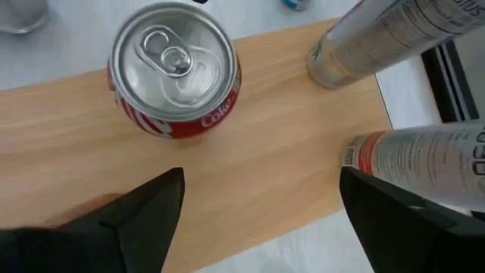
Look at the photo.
(1) Which side of the Coke can located at 174,72 is the inner side, facing the plank located at 250,174, in the image, left or right?
Solution: right
(2) Sliding the plank located at 250,174 toward the Coke can located at 174,72? Push it right or left, as the camera sees it?
Solution: left
(3) Consider two claims. First: the Coke can located at 174,72 is farther from the lens than the plank located at 250,174. Second: the plank located at 250,174 is farther from the lens than the Coke can located at 174,72. Which one is wrong, the second claim or the first claim?
Solution: the first claim
(4) If a grayscale depth render shows close things white and distant things black, which would be whiter, the plank located at 250,174 or the Coke can located at 174,72?
Solution: the Coke can
